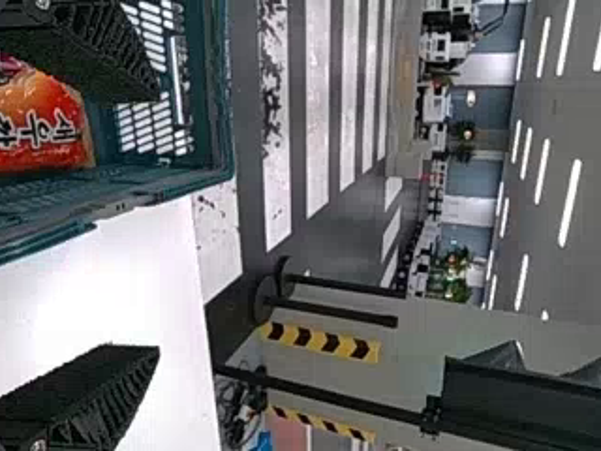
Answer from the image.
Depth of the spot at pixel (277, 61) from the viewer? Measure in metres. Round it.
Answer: 2.51 metres.
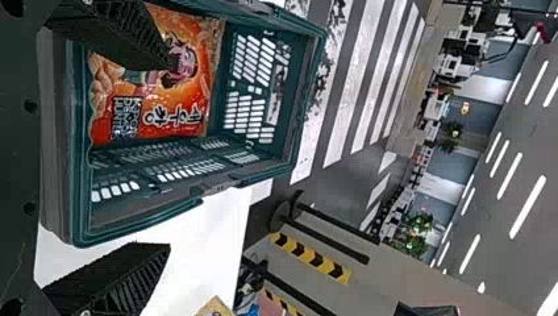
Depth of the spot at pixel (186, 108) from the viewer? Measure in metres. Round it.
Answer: 0.37 metres.
